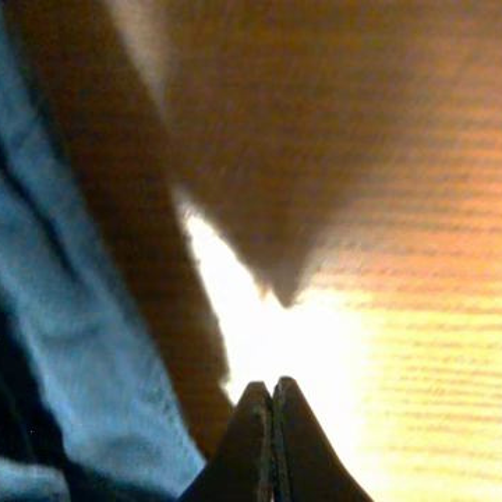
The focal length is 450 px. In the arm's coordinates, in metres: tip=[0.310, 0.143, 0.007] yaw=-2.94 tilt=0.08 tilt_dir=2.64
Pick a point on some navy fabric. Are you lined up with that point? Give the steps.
Navy fabric: pixel (0, 398)
Spot straight below the gripper: (262, 346)
Error right in the image ≈ -0.069 m
Error up in the image ≈ -0.014 m
Image right, in the arm's axes = (cos(yaw), sin(yaw)) = (cos(-2.94), sin(-2.94)) = (-0.980, -0.200)
Image up, in the arm's axes = (-sin(yaw), cos(yaw)) = (0.200, -0.980)
Move = error right × image right + error up × image up = -0.069 × (-0.980, -0.200) + (-0.014) × (0.200, -0.980) = (0.065, 0.028) m
Goal = tip + move = (0.310, 0.143) + (0.065, 0.028) = (0.375, 0.171) m
Distance to move = √(0.065² + 0.028²) = 0.071 m
Lined up (within 0.02 m)? 0.071 ≥ 0.02, so no
